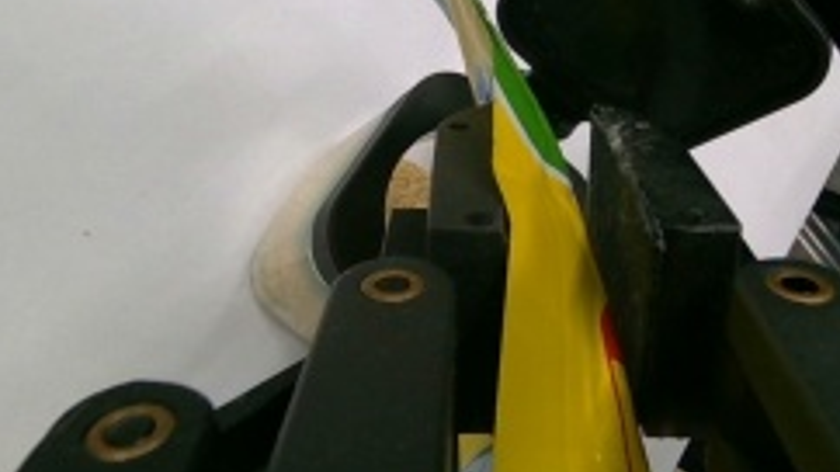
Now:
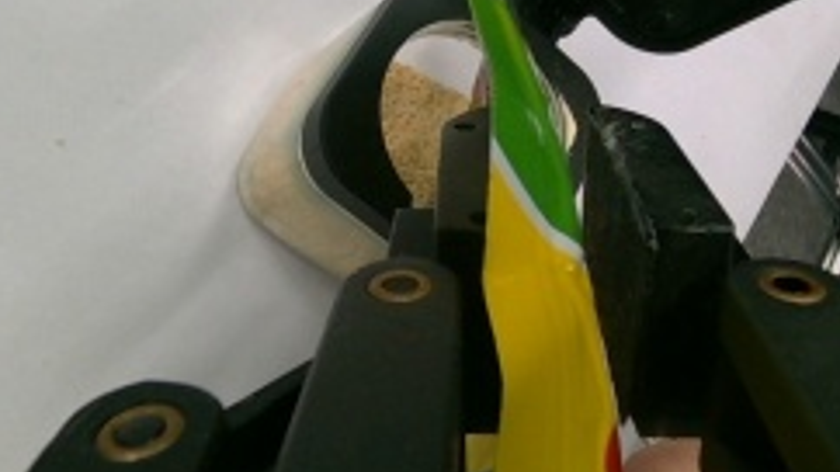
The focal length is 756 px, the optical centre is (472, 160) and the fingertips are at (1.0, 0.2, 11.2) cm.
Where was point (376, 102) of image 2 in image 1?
[382, 203]
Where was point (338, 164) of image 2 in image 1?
[344, 261]
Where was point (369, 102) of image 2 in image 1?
[375, 204]
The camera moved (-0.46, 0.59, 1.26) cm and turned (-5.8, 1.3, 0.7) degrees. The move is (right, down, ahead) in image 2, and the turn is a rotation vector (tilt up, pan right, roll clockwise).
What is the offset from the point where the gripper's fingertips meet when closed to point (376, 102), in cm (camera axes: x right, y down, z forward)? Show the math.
Match in image 1: (382, 203)
Lens distortion: small
Corrected for the turn = (382, 203) rotated by (5.8, -1.3, -0.7) degrees = (365, 128)
Disparity in y = 128 - 102 = 26 px
Pixels from centre = 128 - 160 = -32 px
Depth = (focal length · move down - pixels from centre · move ahead) / disparity = (756 · 0.59 - (-32) · 1.26) / 26 = (446.04 - (-40.32)) / 26 = 486.36 / 26 = 18.7 cm
Right of the camera = (x - centre x) · depth / focal length = (376 - 472) · 18.7 / 756 = -2.4 cm
Down from the camera = (y - centre y) · depth / focal length = (102 - 160) · 18.7 / 756 = -1.4 cm
Offset = (right, down, depth) - fingertips = (-2.4, -1.4, 18.7) - (1.0, 0.2, 11.2) = (-3.4, -1.6, 7.5) cm
Would the fingertips close on that exact spot? no
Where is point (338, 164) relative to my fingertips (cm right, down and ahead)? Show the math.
Match in image 1: (344, 261)
Lens distortion: small
Corrected for the turn = (344, 261) rotated by (5.8, -1.3, -0.7) degrees = (328, 186)
Disparity in y = 186 - 164 = 22 px
Pixels from centre = 186 - 160 = 26 px
Depth = (focal length · move down - pixels from centre · move ahead) / disparity = (756 · 0.59 - 26 · 1.26) / 22 = (446.04 - 32.76) / 22 = 413.28 / 22 = 18.8 cm
Right of the camera = (x - centre x) · depth / focal length = (338 - 472) · 18.8 / 756 = -3.3 cm
Down from the camera = (y - centre y) · depth / focal length = (164 - 160) · 18.8 / 756 = 0.1 cm
Offset = (right, down, depth) - fingertips = (-3.3, 0.1, 18.8) - (1.0, 0.2, 11.2) = (-4.3, -0.1, 7.6) cm
Would the fingertips close on that exact spot? no
